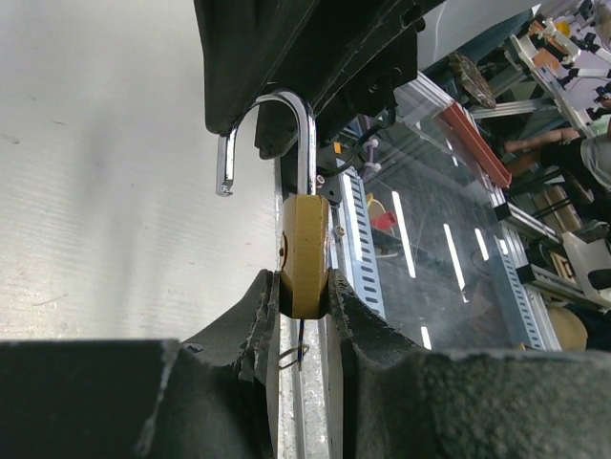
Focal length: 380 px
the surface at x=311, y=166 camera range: 12.5 centimeters.
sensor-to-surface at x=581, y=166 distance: 242.7 centimeters.
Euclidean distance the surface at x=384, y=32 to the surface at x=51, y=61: 23.4 centimeters.
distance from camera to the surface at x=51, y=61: 25.3 centimeters.
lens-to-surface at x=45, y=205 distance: 21.3 centimeters.
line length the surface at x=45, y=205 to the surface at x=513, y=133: 363.9 centimeters.
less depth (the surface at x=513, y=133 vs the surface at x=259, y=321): The surface at x=259, y=321.
